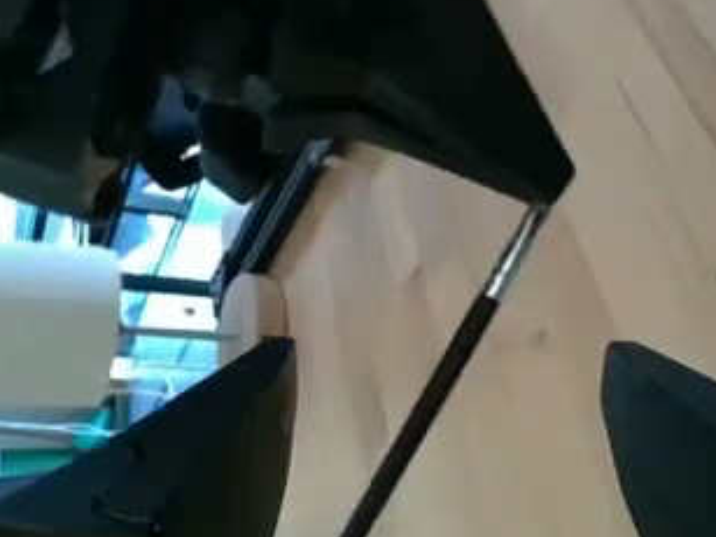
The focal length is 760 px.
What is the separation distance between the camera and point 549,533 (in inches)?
16.10

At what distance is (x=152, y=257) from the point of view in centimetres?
398.4

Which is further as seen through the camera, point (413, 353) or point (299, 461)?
point (299, 461)

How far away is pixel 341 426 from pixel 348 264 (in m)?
0.139

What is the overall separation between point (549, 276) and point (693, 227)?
100 millimetres

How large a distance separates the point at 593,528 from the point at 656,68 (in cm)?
23.4

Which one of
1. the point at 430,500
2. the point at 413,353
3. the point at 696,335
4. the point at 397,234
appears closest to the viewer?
the point at 696,335

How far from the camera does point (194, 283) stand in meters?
3.354

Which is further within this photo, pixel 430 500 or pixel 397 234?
pixel 397 234

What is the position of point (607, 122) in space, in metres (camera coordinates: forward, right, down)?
(0.402, 0.135, -0.079)

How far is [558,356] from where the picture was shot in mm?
417

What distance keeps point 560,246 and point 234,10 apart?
287 millimetres

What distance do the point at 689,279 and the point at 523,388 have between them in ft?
0.428

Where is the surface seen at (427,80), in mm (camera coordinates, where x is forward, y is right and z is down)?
(175, 17, -44)

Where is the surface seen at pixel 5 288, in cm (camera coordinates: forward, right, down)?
(66.1, -30.5, 1.7)

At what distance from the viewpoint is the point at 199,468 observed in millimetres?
69

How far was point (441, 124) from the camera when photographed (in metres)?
0.177

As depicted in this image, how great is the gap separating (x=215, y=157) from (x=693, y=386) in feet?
0.583

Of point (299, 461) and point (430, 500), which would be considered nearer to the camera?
point (430, 500)

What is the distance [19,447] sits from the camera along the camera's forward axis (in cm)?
501.5

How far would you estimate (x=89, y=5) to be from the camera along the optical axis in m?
0.161

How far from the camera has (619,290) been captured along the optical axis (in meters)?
0.381

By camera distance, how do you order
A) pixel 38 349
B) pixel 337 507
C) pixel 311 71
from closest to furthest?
pixel 311 71
pixel 337 507
pixel 38 349
